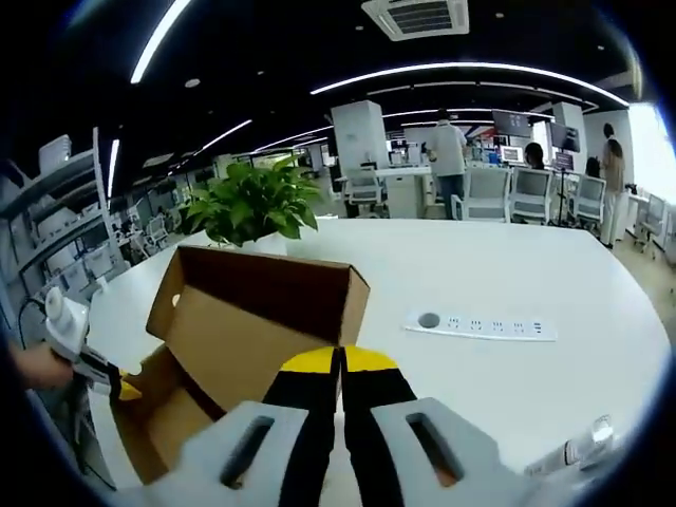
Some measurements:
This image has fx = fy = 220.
What's the distance to pixel (166, 200) from the camera position, in feet? Just the number. 15.9
Between pixel (470, 171) and pixel (406, 82), which is nearer the lens? pixel (470, 171)
Pixel (498, 311) to pixel (470, 171), how far, in feet? Just the number. 5.7
the depth at pixel (498, 311), in feet? Just the number. 1.1
What's the range from the camera to pixel (372, 208), in feet? Just the number. 11.7
Can you tell how far pixel (378, 118) is from the camera, in feet? Just the number. 16.0
